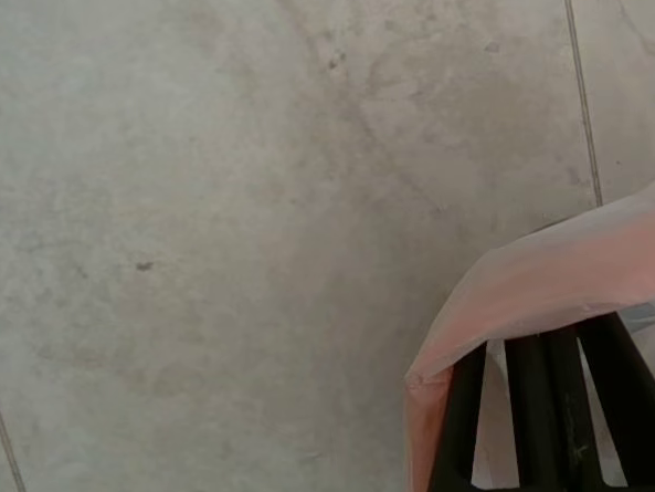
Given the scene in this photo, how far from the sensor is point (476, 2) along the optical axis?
13.89 inches

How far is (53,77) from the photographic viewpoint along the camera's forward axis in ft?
1.12

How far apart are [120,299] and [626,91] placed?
0.27m

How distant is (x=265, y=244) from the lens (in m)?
0.35

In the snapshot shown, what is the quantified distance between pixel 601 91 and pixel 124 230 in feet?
0.80

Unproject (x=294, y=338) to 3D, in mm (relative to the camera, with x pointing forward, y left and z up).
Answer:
(357, 15, -46)

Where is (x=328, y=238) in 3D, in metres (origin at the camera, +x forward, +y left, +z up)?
(0.356, -0.002, 0.004)

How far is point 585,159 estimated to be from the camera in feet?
1.19

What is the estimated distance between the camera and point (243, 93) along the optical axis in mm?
348

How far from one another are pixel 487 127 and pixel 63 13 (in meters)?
0.20

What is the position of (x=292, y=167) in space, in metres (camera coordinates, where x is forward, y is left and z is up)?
(0.352, 0.015, 0.037)

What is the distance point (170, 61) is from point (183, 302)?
4.28 inches

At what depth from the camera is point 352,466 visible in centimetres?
36.3

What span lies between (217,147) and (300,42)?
63 millimetres

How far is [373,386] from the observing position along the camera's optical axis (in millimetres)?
362

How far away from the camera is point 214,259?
0.35 m

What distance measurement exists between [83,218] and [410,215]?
0.15 meters

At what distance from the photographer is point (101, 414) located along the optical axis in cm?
35.2
